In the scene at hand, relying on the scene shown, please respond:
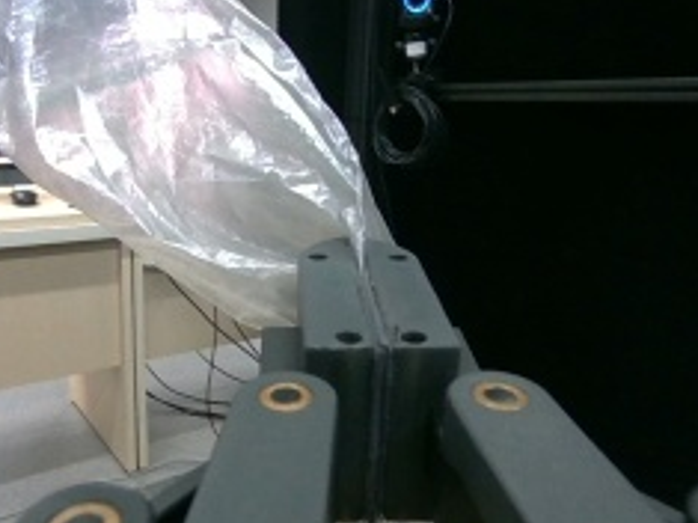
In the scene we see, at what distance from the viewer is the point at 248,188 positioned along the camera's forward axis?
0.130 metres

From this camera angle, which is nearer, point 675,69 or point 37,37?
point 37,37

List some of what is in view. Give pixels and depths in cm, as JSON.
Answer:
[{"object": "bag", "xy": [147, 120], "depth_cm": 13.3}]

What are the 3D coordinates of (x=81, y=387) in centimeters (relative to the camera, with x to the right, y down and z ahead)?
(-89.3, 42.1, 209.1)

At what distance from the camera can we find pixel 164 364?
2.441 metres

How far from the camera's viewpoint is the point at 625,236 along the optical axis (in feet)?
3.779

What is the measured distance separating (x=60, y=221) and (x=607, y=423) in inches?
49.93

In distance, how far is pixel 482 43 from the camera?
1.334 m

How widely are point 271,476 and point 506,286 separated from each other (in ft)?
4.369

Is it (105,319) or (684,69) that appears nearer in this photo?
(684,69)

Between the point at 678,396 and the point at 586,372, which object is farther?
the point at 586,372

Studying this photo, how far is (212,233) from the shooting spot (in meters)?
0.131

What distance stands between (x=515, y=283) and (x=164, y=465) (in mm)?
1136

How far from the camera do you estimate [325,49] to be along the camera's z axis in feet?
4.914

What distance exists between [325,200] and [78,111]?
0.057 metres

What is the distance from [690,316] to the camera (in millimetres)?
1082

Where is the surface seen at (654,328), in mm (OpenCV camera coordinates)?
(515, 113, 1129)

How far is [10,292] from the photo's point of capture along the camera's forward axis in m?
1.488
